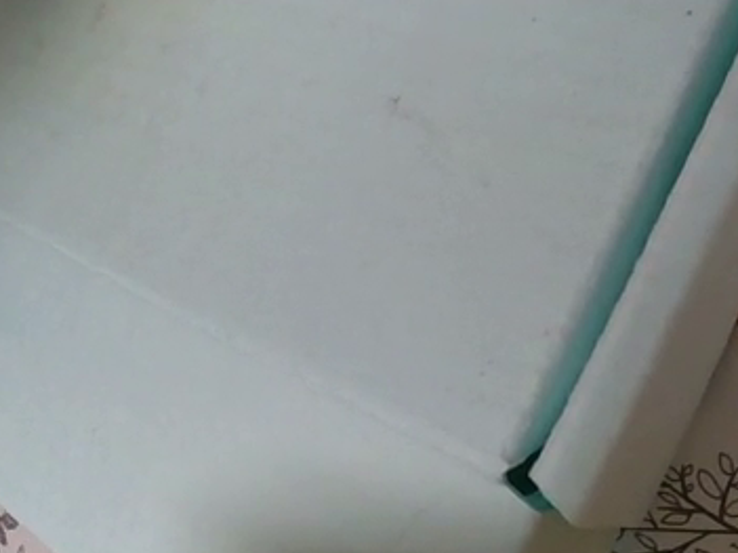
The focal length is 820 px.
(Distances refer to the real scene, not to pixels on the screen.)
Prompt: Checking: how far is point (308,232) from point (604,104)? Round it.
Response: Point (308,232) and point (604,104) are 0.04 m apart.

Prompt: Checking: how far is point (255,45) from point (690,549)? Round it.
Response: Point (255,45) and point (690,549) are 0.09 m apart.

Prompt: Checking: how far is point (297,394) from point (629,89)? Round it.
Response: Point (297,394) and point (629,89) are 0.05 m apart.

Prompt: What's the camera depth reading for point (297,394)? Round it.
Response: Point (297,394) sits 0.09 m from the camera.

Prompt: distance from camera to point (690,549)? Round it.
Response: Measured from the camera, point (690,549) is 0.10 m away.

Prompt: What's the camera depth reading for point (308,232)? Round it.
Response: By my estimate, point (308,232) is 0.10 m from the camera.

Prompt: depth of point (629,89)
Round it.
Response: The scene depth at point (629,89) is 0.08 m.

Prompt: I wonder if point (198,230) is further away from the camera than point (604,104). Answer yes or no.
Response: yes

